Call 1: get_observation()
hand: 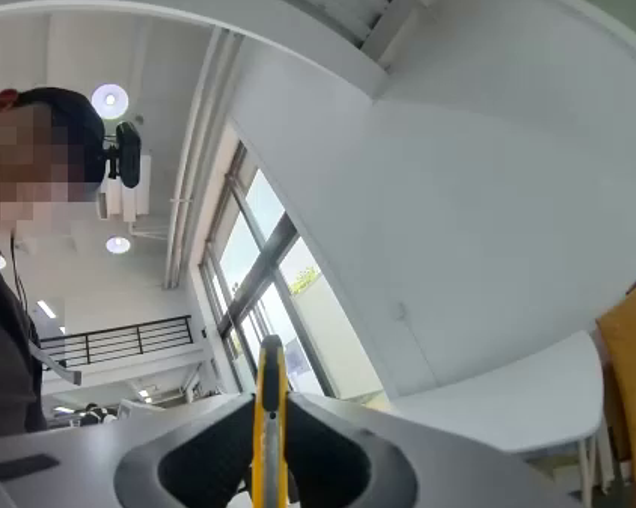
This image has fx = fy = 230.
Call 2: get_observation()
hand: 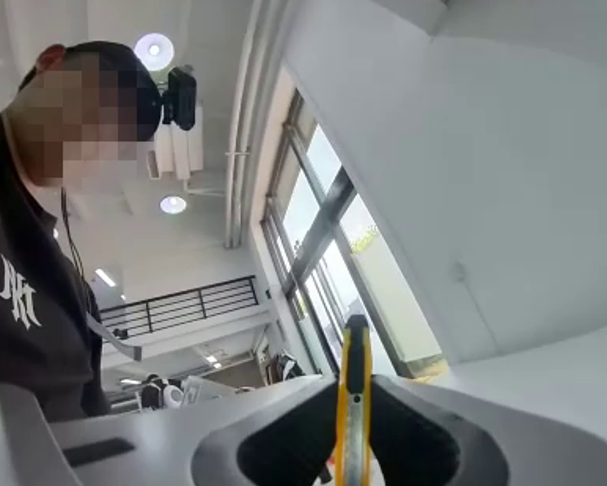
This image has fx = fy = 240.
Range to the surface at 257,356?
Roughly 6.57 metres

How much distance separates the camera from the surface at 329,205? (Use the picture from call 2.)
Roughly 2.66 metres

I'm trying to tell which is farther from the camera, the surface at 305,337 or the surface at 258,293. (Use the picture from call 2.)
The surface at 258,293

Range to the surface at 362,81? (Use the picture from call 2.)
Roughly 1.55 metres

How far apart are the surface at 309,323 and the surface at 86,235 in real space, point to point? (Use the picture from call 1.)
Roughly 5.60 metres

